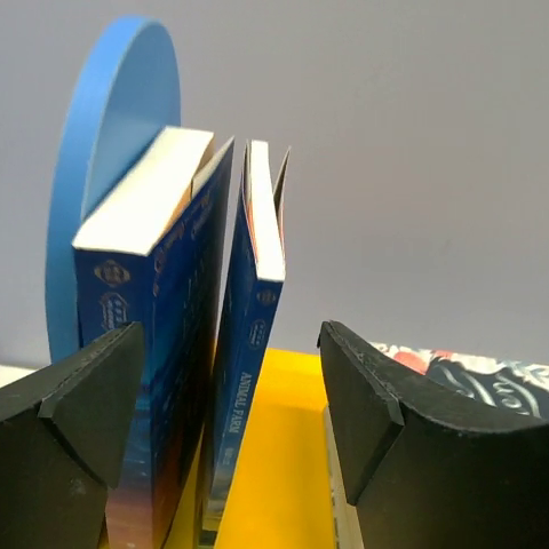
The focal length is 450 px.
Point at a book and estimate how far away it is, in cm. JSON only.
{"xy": [257, 269], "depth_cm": 14.2}
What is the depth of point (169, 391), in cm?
21.0
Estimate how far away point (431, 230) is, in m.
0.56
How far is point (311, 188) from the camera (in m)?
0.53
